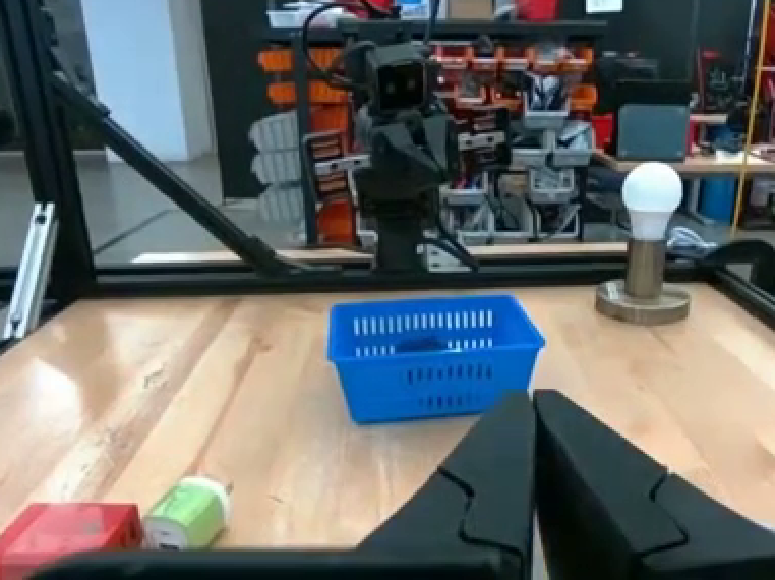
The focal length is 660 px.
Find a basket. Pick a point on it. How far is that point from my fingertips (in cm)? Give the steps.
Where the fingertips would meet: at (528, 416), depth ≈ 10.9 cm
Basket: at (432, 357), depth ≈ 45.8 cm
Ahead = object depth - fingertip depth = 45.8 - 10.9 = 34.9 cm
Right of the fingertips ≈ -3.3 cm
Down from the fingertips ≈ 1.9 cm
Straight-line distance = √(ahead² + right² + down²) = √(34.9² + (-3.3)² + 1.9²) = 35.1 cm
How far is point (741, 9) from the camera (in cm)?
407.4
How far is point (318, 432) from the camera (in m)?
0.47
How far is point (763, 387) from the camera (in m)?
0.53
